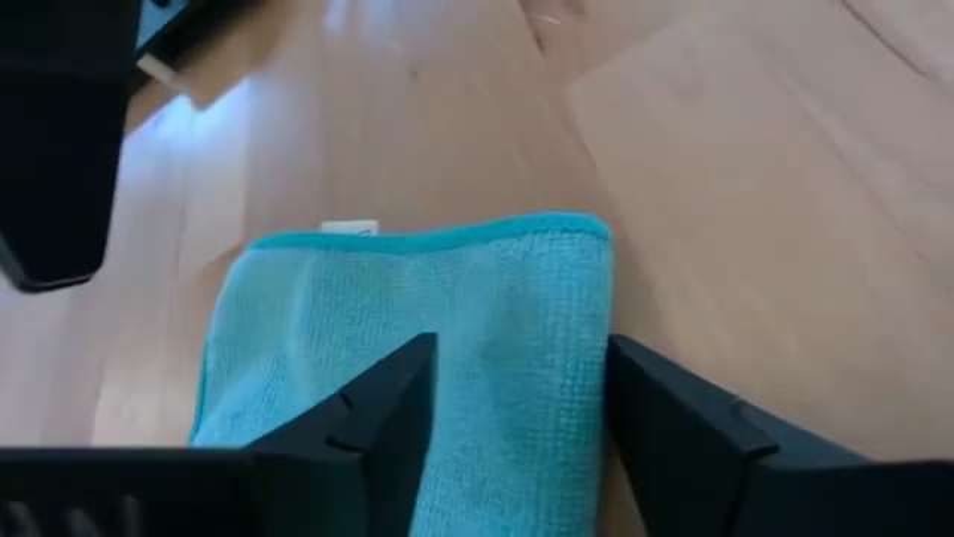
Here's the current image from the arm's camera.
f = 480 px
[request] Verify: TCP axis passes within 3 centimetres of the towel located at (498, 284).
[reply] Yes
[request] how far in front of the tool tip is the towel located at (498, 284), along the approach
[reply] Looks like 1.2 centimetres.
